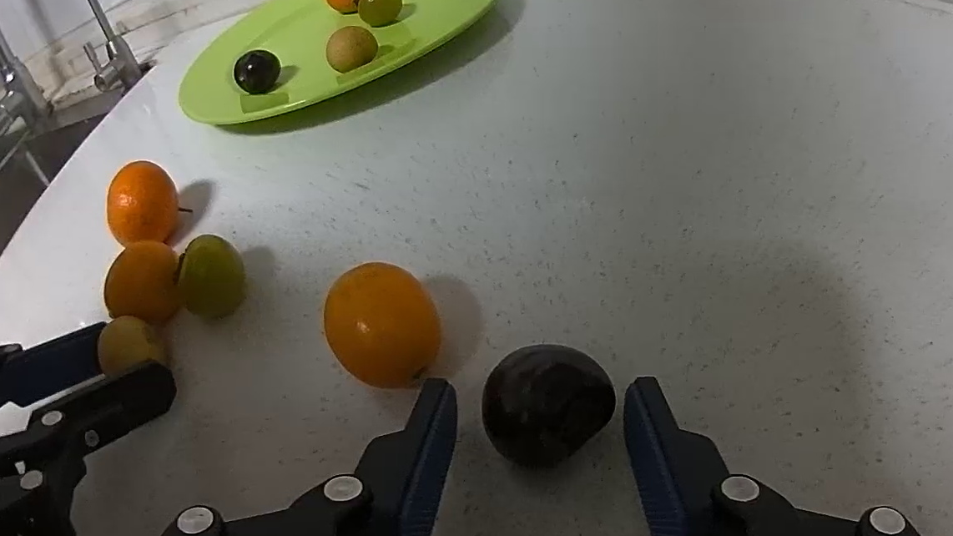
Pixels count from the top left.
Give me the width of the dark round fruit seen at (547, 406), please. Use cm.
3.0 cm
